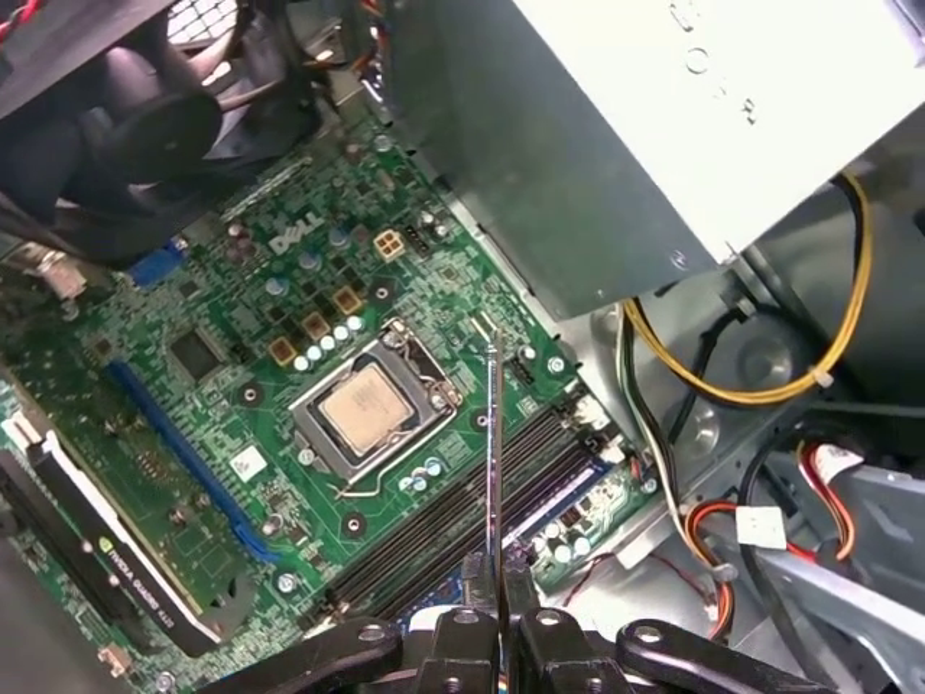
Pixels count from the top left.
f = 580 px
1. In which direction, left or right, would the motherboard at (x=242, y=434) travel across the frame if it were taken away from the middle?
Left
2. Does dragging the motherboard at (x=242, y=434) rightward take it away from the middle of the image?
No
